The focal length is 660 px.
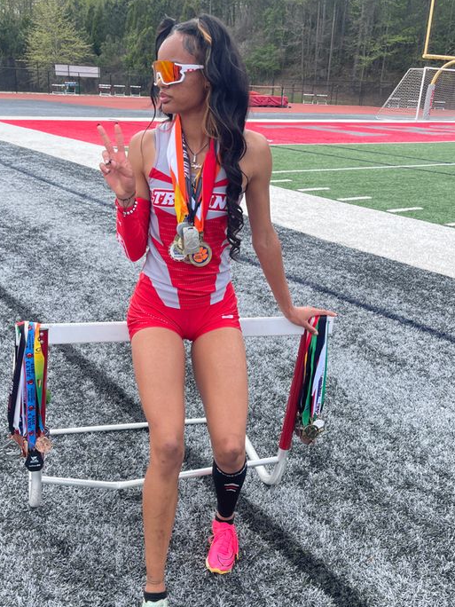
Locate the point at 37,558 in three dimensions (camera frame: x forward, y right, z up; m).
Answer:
(2.23, -0.66, -0.89)

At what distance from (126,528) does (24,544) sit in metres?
0.37

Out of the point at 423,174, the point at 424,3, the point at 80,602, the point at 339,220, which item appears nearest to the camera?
the point at 80,602

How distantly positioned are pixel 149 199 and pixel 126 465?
116 centimetres

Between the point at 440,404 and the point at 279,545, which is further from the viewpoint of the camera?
the point at 440,404

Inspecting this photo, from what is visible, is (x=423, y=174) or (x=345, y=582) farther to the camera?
(x=423, y=174)

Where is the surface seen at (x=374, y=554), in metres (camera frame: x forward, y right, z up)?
(2.36, 0.53, -0.91)

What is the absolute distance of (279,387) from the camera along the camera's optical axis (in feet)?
12.1

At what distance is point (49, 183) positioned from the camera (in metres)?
8.96

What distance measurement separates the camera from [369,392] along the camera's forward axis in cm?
362

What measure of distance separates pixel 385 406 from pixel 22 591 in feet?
6.86

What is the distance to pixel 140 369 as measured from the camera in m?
2.26

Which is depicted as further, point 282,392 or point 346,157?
point 346,157

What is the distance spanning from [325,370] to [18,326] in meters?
1.15

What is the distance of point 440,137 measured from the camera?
2038cm

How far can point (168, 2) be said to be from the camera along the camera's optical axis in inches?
2343

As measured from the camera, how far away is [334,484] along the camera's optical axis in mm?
2779

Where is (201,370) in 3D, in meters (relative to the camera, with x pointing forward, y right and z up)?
(2.35, -0.09, -0.24)

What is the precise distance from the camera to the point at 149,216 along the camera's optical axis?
2.49 meters

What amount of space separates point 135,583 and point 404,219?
666 centimetres

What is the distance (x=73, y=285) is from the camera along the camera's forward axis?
200 inches

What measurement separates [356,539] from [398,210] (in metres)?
6.77

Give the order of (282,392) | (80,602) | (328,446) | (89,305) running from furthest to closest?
(89,305) > (282,392) > (328,446) > (80,602)
